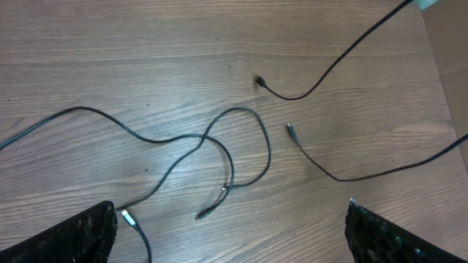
(1) State the lateral offset of the small plug at (291,131) with respect to the gripper tips. Reply in plain English.
Solution: That's 12.3 cm right.
(2) how far ahead of the gripper tips is the small plug at (291,131) along its axis
Reply in plain English.
Solution: I'd say 39.6 cm.
